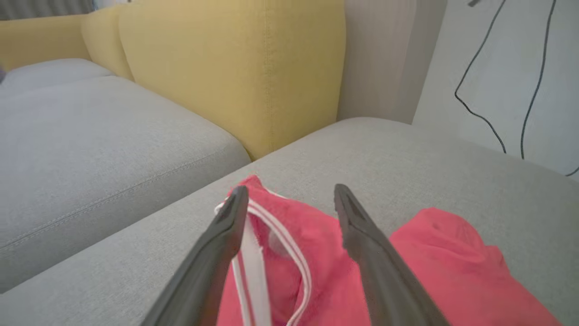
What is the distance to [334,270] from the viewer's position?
0.15 m

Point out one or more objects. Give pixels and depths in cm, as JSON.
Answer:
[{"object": "white-striped hem", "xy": [253, 271], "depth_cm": 14.0}]

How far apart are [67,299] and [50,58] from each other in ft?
8.34

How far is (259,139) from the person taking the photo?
1.840 feet

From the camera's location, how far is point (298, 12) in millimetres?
447

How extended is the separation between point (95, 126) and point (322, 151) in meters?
0.55

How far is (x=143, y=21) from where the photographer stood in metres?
0.76

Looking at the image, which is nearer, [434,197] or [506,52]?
[434,197]

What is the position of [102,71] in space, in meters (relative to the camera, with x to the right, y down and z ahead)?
(-1.106, -0.593, 1.253)

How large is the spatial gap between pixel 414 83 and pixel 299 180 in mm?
573

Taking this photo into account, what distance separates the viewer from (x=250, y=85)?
1.606 feet

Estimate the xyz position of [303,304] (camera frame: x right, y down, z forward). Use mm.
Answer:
(9, 83, 137)

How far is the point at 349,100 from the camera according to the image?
0.68 meters

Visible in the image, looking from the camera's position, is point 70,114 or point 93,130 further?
point 70,114

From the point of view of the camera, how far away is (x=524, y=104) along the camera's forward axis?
57.3 centimetres

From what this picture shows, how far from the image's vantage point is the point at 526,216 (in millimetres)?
263

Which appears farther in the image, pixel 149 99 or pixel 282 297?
pixel 149 99

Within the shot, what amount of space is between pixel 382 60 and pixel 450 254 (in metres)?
0.55
